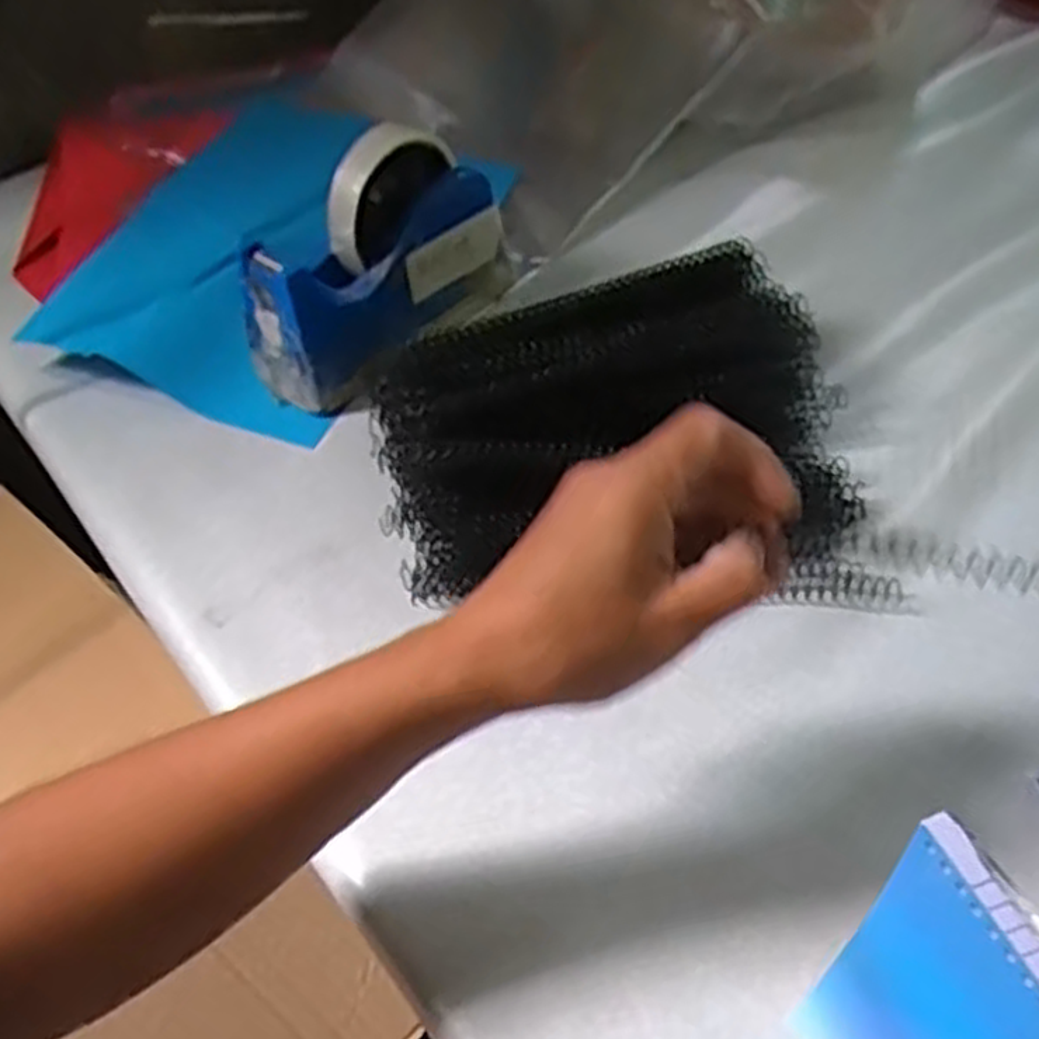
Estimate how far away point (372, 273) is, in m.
0.55
